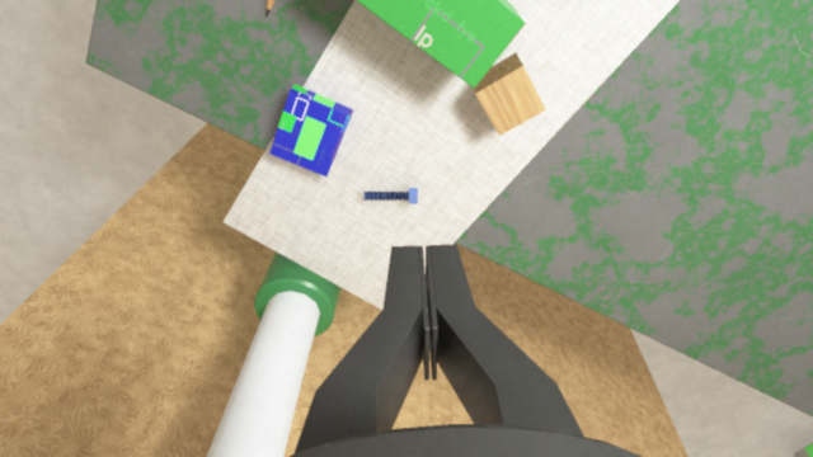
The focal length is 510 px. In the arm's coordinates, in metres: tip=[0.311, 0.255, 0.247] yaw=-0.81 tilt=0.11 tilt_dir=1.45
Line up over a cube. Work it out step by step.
Cube: pixel (508, 94)
Spot straight below the gripper: (431, 49)
Offset right in the image ≈ 0.060 m
Offset up in the image ≈ -0.043 m
Image right, in the arm's axes = (cos(yaw), sin(yaw)) = (cos(-0.81), sin(-0.81)) = (0.689, -0.724)
Image up, in the arm's axes = (-sin(yaw), cos(yaw)) = (0.724, 0.689)
Move = offset right × image right + offset up × image up = 0.060 × (0.689, -0.724) + (-0.043) × (0.724, 0.689) = (0.010, -0.073) m
Goal = tip + move = (0.311, 0.255) + (0.010, -0.073) = (0.321, 0.182) m
Length of the move = √(0.010² + (-0.073)²) = 0.074 m
Lined up before moving (within 0.02 m)? 0.074 ≥ 0.02, so no
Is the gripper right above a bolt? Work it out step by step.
Bolt: pixel (393, 196)
Spot straight below the gripper: (431, 49)
Offset right in the image ≈ -0.038 m
Offset up in the image ≈ -0.152 m
Image right, in the arm's axes = (cos(yaw), sin(yaw)) = (cos(-0.81), sin(-0.81)) = (0.689, -0.724)
Image up, in the arm's axes = (-sin(yaw), cos(yaw)) = (0.724, 0.689)
Move = offset right × image right + offset up × image up = -0.038 × (0.689, -0.724) + (-0.152) × (0.724, 0.689) = (-0.136, -0.077) m
Goal = tip + move = (0.311, 0.255) + (-0.136, -0.077) = (0.175, 0.178) m
Length of the move = √((-0.136)² + (-0.077)²) = 0.156 m
Lined up (within 0.02 m)? 0.156 ≥ 0.02, so no
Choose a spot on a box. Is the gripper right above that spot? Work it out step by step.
Box: pixel (310, 130)
Spot straight below the gripper: (431, 49)
Offset right in the image ≈ -0.106 m
Offset up in the image ≈ -0.080 m
Image right, in the arm's axes = (cos(yaw), sin(yaw)) = (cos(-0.81), sin(-0.81)) = (0.689, -0.724)
Image up, in the arm's axes = (-sin(yaw), cos(yaw)) = (0.724, 0.689)
Move = offset right × image right + offset up × image up = -0.106 × (0.689, -0.724) + (-0.080) × (0.724, 0.689) = (-0.131, 0.022) m
Goal = tip + move = (0.311, 0.255) + (-0.131, 0.022) = (0.180, 0.277) m
Length of the move = √((-0.131)² + 0.022²) = 0.133 m
Lined up (within 0.02 m)? 0.133 ≥ 0.02, so no
